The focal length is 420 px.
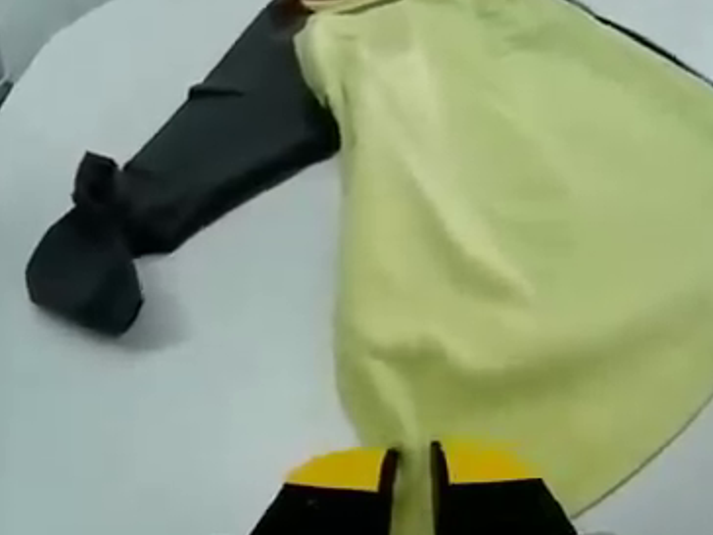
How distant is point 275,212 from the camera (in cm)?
19.6

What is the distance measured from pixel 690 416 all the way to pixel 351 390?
127 mm

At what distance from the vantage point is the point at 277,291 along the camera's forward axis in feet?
0.558

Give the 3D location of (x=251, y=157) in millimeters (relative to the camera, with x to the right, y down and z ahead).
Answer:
(-57, -58, 212)

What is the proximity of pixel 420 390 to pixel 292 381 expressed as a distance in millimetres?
47

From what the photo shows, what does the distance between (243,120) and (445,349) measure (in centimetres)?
18.4

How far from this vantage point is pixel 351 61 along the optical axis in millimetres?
217

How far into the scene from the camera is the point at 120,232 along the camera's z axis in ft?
0.576

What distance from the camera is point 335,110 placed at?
0.201 m

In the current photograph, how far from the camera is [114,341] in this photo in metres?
0.168

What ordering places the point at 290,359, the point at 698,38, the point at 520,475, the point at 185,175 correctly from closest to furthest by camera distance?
the point at 520,475
the point at 290,359
the point at 185,175
the point at 698,38

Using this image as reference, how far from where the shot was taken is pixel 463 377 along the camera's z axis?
131 millimetres

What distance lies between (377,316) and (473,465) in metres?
0.067

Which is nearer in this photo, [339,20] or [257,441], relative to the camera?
[257,441]

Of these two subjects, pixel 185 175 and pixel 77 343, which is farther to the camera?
pixel 185 175

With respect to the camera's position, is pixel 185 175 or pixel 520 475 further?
pixel 185 175

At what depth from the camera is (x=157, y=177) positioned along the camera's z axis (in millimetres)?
220

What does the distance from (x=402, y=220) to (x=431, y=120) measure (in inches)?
2.88

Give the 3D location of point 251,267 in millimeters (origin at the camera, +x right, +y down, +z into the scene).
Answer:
(-46, 0, 179)

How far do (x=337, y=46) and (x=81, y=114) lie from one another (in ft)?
0.891

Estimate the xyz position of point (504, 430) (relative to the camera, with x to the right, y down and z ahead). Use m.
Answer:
(0.047, 0.054, 0.123)

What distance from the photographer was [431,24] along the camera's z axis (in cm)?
28.7

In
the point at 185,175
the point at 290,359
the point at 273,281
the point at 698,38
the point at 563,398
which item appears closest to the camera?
the point at 563,398
